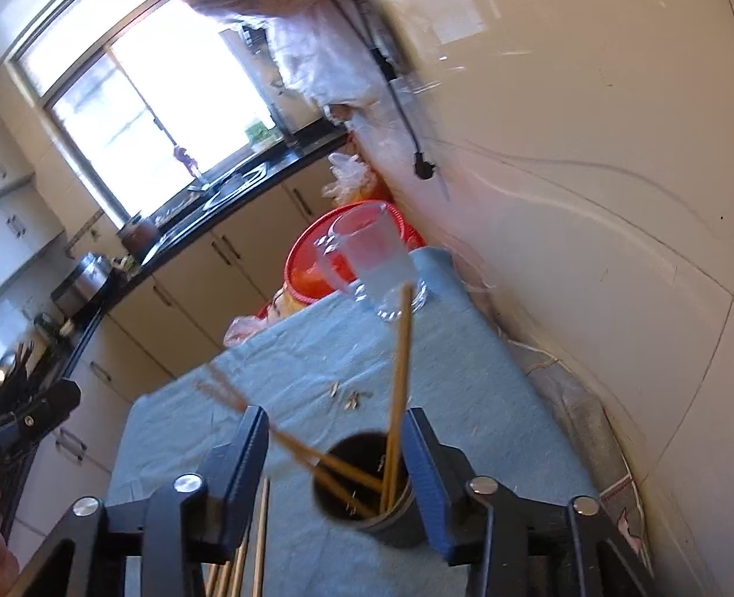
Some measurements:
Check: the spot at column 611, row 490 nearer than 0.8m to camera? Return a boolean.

true

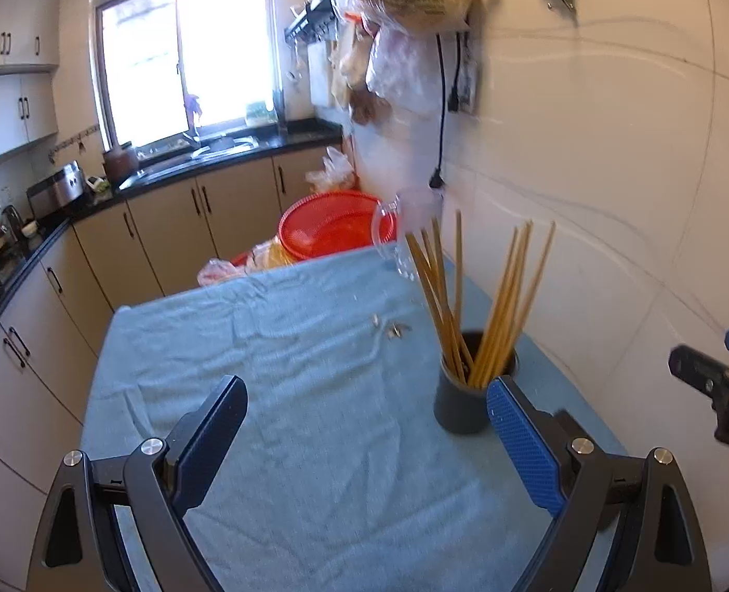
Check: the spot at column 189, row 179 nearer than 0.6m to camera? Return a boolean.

false

